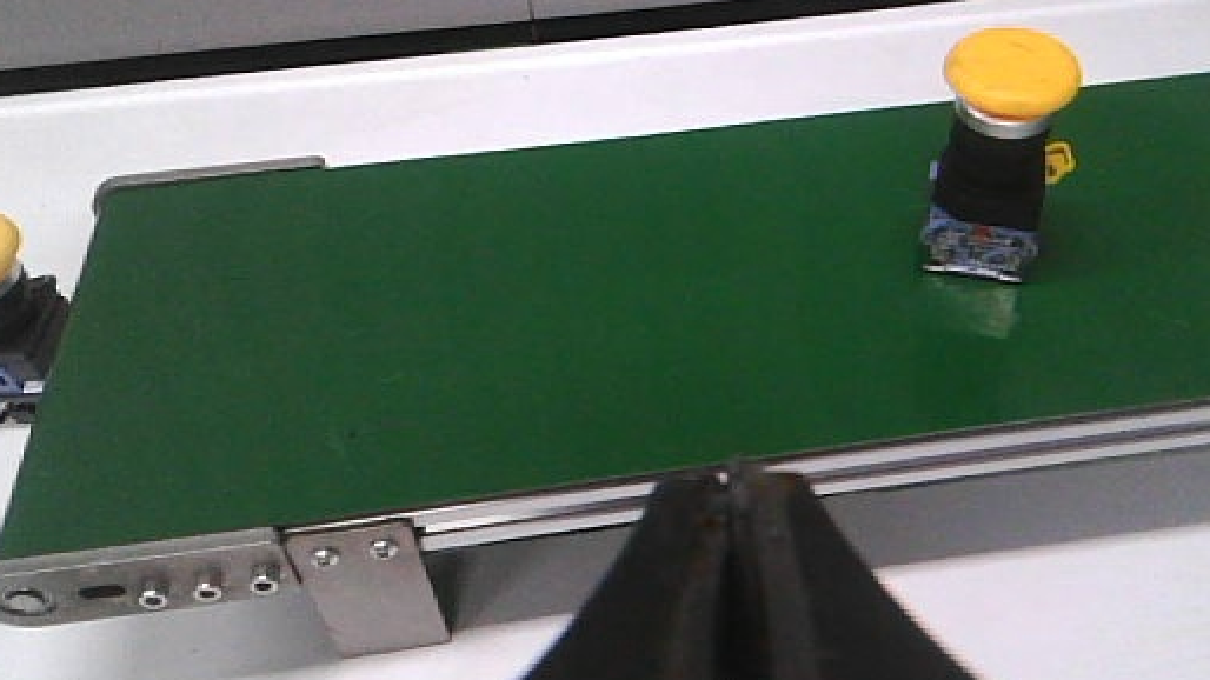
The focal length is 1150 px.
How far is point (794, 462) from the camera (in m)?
0.325
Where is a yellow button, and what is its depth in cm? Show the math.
Position in the image: (1015, 74)
Edge pixels: (945, 74), (1079, 74)
Size in pixels = 1079 - 945 = 134 px
Real size: about 3.8 cm
Distance from the camera = focal length * real size / size in pixels = 1150 * 3.8 / 134 = 32.6 cm
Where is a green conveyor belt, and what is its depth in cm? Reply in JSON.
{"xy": [309, 344], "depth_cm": 35.6}
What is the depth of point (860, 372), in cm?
34.5
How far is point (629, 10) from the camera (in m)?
0.589
